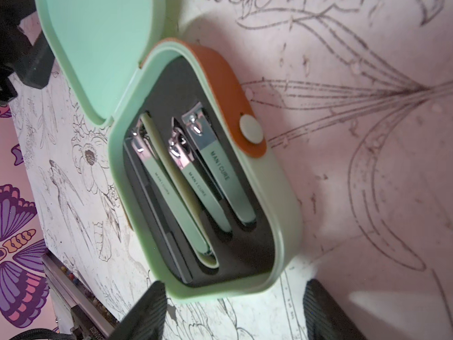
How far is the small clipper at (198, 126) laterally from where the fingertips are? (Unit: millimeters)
17 mm left
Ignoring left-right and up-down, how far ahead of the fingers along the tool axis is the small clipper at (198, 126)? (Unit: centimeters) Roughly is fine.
4 cm
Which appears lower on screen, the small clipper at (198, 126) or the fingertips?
the fingertips
